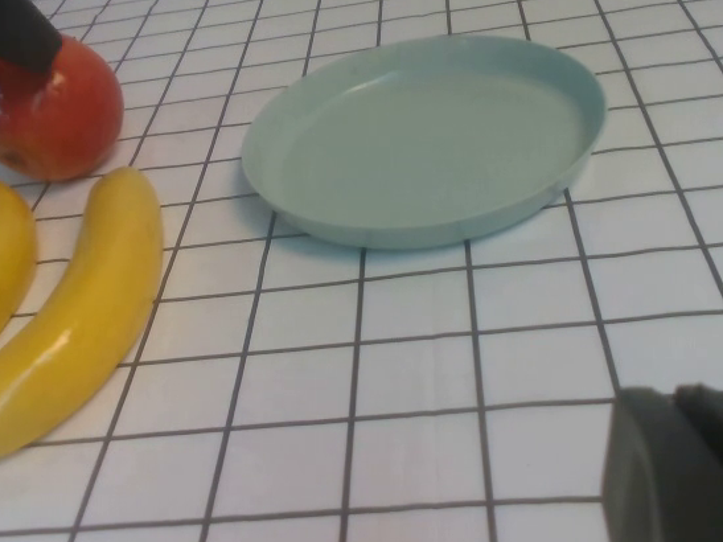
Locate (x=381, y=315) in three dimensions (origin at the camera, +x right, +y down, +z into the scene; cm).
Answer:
(0.9, 2.1, 37.5)

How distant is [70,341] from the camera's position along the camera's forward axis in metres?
0.347

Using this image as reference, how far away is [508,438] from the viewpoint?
0.305 meters

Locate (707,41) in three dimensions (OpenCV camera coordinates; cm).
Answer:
(22.6, -14.9, 53.2)

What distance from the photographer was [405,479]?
29.9 centimetres

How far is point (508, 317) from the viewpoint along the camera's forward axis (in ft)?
1.174

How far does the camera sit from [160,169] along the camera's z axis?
0.530 metres

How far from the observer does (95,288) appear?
37.0 cm

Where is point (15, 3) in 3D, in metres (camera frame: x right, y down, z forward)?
(-0.189, -0.146, 0.448)

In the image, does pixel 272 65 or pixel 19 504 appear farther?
pixel 272 65

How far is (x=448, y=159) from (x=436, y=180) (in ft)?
0.074

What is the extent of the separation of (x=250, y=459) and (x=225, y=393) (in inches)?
1.65

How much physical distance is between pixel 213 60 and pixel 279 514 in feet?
1.504

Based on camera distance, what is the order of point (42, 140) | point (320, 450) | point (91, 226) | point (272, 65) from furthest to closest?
1. point (272, 65)
2. point (42, 140)
3. point (91, 226)
4. point (320, 450)

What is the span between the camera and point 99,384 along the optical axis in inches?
14.18

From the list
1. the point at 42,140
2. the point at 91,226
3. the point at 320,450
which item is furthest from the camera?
the point at 42,140

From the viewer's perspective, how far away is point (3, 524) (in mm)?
317

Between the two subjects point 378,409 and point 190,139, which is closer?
point 378,409

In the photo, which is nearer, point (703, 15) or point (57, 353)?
point (57, 353)

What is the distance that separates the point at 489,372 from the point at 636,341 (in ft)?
0.203

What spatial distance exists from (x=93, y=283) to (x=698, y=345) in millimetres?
265

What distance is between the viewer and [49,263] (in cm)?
46.4

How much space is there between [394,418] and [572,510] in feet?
0.261
